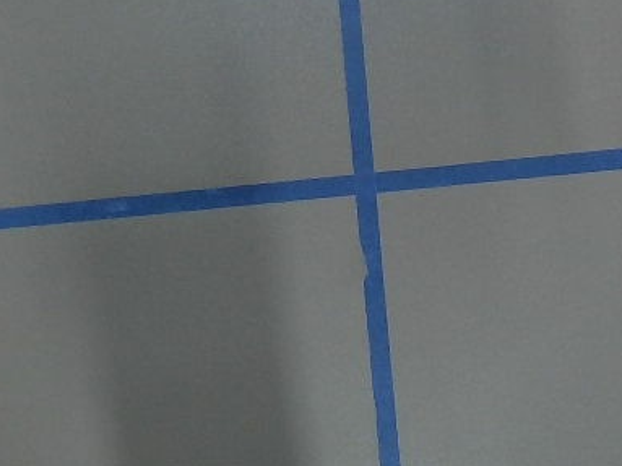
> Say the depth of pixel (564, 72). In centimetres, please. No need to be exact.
35 centimetres
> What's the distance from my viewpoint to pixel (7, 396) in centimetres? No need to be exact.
38 centimetres
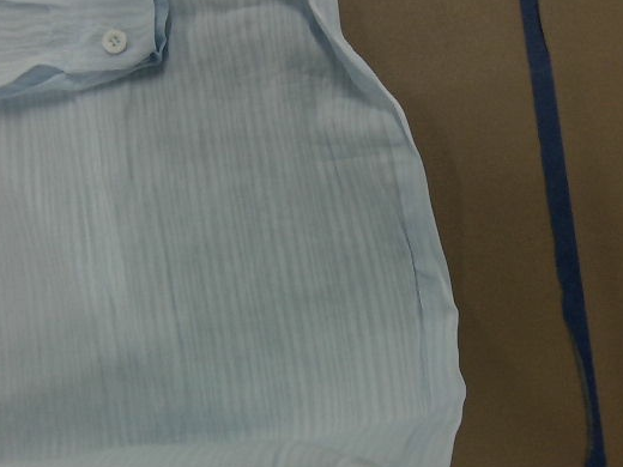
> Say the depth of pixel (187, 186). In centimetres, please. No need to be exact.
27 centimetres
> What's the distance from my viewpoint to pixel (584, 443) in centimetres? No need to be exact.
25 centimetres
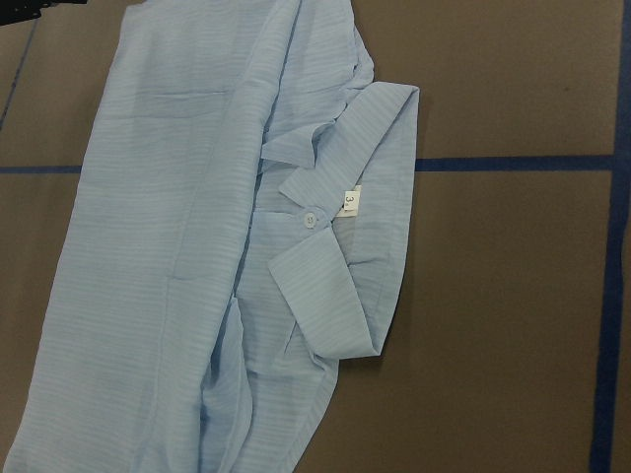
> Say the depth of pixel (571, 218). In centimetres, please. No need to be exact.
28 centimetres
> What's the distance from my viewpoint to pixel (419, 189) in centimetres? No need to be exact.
33 centimetres
